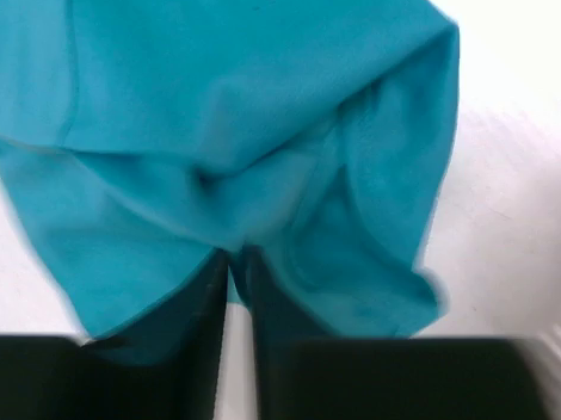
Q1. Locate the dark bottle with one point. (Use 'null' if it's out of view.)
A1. null

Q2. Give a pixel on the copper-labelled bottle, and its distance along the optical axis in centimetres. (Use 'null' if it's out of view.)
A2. null

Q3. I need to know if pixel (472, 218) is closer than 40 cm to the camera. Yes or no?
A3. yes

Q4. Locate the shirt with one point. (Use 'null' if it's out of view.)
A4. (209, 66)

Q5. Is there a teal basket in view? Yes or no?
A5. no

